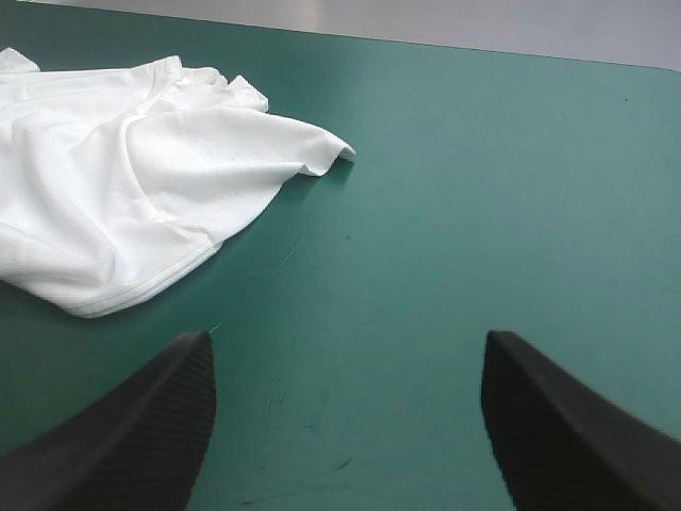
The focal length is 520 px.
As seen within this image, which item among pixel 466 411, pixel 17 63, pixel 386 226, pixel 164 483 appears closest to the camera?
pixel 164 483

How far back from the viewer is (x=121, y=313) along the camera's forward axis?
0.980 ft

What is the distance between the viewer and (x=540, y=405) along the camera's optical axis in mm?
92

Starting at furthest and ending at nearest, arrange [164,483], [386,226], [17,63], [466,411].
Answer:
[17,63] > [386,226] > [466,411] > [164,483]

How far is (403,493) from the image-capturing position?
9.07 inches

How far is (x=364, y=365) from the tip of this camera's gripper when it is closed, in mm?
163

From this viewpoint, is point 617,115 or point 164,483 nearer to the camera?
point 164,483

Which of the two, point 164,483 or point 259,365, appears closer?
point 164,483

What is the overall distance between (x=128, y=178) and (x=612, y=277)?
1.091 feet

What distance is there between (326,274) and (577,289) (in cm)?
15.8

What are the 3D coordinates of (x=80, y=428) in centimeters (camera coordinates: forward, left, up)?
(8.0, 3.9, -3.0)

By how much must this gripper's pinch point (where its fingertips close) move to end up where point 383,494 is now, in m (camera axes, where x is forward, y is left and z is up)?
(0.107, -0.018, -0.082)

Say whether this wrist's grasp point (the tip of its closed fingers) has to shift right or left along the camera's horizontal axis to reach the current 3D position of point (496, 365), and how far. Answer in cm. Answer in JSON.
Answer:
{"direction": "right", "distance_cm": 3.2}

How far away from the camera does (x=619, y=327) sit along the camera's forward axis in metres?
0.31

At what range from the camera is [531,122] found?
0.50 meters

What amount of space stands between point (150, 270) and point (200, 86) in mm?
217

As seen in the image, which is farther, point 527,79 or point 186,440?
point 527,79

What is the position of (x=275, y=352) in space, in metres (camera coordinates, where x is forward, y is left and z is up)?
(0.283, 0.035, -0.066)

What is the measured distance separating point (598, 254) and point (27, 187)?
0.39 m

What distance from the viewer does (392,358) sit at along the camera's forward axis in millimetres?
285

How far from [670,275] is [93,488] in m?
0.37

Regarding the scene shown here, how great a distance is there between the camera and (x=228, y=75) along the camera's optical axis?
551mm

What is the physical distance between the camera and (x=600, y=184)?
0.42m

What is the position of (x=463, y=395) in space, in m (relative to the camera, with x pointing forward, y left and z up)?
(0.269, -0.063, -0.084)

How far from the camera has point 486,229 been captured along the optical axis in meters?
0.37

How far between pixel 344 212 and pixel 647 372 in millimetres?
209

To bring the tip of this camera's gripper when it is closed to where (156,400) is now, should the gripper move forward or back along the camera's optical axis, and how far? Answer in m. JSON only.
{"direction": "back", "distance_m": 0.033}
